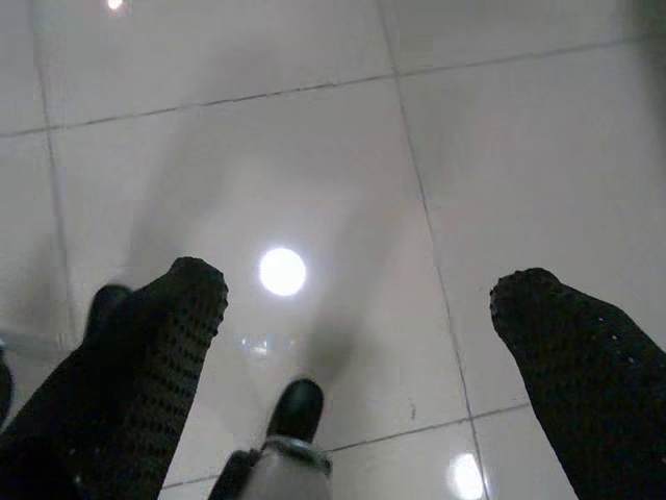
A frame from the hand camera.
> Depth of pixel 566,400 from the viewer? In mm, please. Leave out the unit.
74
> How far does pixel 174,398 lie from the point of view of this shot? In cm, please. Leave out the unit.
7.7
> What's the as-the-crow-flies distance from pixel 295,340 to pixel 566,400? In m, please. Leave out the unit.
0.547
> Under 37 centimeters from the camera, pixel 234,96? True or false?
false
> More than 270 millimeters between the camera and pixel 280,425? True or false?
true
